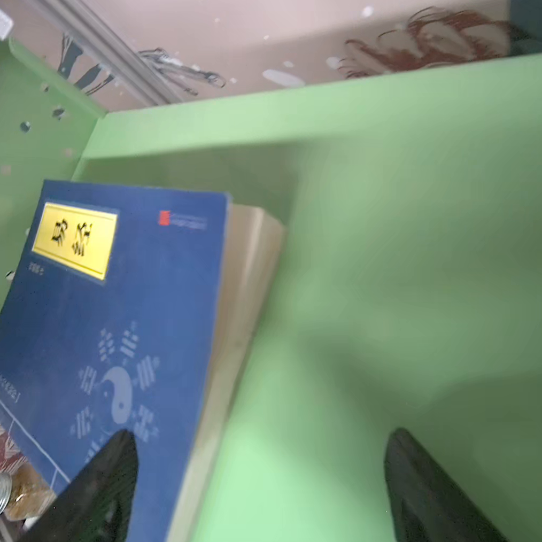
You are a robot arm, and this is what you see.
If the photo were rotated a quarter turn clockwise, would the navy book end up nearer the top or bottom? Top.
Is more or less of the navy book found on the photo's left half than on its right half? More.
